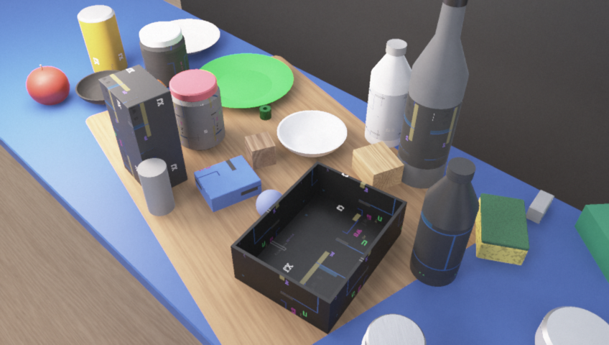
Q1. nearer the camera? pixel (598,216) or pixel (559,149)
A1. pixel (598,216)

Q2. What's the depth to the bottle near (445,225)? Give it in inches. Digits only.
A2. 24

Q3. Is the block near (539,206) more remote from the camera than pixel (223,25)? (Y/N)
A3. N

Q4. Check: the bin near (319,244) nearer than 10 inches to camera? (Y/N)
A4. N

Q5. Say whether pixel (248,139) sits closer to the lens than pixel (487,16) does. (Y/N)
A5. Y

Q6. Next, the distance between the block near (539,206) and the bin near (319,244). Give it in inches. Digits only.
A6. 13

